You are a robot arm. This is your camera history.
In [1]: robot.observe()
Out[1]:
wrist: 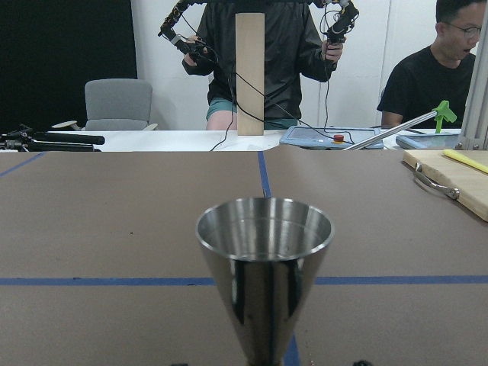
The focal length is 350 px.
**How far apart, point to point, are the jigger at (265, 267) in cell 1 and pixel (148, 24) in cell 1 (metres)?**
2.498

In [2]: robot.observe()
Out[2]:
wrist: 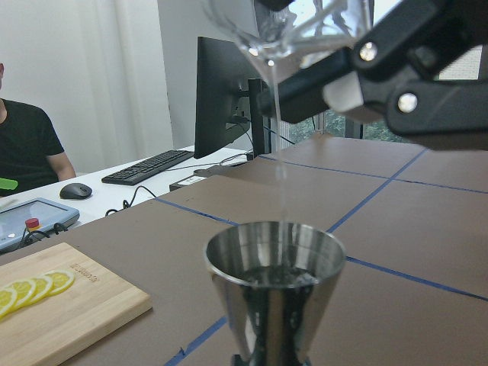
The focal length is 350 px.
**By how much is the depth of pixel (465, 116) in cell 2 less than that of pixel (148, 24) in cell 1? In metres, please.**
2.201

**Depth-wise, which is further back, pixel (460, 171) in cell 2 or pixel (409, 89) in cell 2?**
pixel (460, 171) in cell 2

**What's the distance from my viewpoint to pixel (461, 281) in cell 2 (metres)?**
0.455

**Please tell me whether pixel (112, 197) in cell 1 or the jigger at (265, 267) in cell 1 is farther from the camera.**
pixel (112, 197) in cell 1

